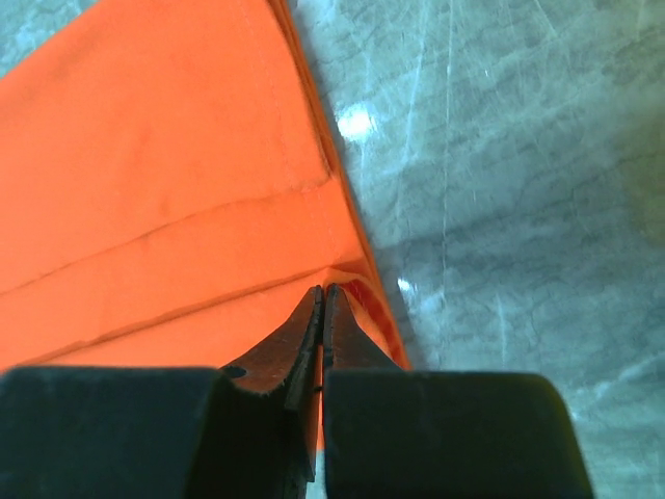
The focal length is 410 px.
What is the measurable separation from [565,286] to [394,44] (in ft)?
0.350

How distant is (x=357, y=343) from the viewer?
9.2 centimetres

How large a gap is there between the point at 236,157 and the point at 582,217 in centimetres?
13.1

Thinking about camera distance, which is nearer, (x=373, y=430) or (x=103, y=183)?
(x=373, y=430)

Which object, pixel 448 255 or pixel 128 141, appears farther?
pixel 128 141

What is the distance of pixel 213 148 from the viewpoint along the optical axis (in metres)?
0.168

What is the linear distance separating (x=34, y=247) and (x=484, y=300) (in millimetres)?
242

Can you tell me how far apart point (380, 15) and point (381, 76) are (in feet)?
0.064

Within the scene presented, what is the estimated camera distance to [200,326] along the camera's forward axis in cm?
20.4

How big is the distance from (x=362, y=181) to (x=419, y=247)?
0.035 meters

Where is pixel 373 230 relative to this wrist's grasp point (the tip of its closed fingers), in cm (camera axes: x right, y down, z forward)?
(1.9, -2.5, 1.6)

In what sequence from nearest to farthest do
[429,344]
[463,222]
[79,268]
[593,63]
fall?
[593,63]
[463,222]
[429,344]
[79,268]

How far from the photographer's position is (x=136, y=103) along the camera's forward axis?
17.5 centimetres

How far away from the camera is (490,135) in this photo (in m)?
0.140

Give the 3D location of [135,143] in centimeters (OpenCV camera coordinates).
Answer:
(-9.2, -4.6, 18.1)

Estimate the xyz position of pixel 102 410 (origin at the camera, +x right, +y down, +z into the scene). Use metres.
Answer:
(-0.019, 0.013, 0.032)

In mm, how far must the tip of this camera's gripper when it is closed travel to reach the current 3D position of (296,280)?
35

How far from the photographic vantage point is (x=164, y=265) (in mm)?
201

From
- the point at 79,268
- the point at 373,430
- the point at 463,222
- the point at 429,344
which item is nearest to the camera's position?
the point at 373,430

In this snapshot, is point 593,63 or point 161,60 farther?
point 161,60

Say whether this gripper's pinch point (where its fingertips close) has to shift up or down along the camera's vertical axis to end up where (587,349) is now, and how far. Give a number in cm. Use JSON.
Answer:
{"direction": "down", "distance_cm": 2.1}

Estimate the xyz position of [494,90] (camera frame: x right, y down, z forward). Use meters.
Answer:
(0.051, -0.052, 0.136)

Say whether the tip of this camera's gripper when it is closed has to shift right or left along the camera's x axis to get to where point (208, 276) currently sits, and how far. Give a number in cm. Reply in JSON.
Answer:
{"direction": "left", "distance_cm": 5.8}

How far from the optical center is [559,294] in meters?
0.151

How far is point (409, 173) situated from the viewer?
15.3 centimetres

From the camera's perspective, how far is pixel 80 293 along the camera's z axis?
0.229 metres

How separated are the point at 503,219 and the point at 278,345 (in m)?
0.098
